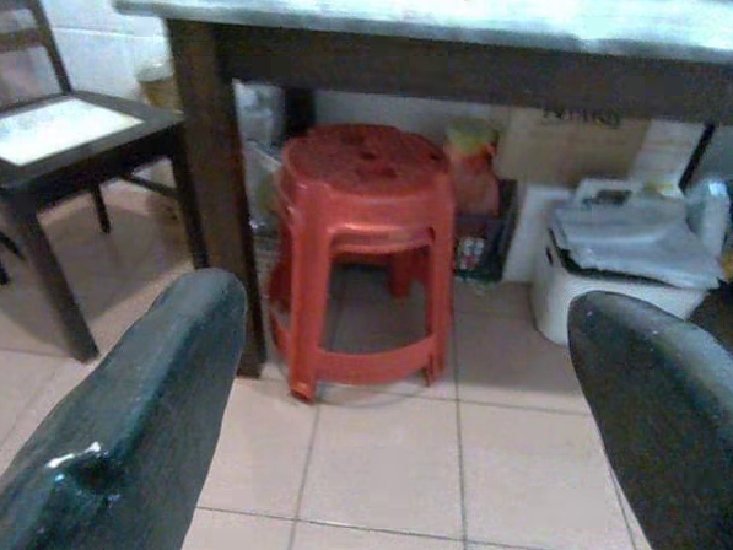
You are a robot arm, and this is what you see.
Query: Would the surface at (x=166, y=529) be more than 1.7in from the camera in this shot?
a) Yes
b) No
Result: a
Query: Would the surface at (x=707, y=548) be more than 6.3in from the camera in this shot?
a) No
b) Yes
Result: a
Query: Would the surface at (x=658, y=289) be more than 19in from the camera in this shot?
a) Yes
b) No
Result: a
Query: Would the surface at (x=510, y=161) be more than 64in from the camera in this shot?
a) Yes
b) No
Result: b
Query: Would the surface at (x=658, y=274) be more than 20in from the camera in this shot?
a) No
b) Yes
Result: b
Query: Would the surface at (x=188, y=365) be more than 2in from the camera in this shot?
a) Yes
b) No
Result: a
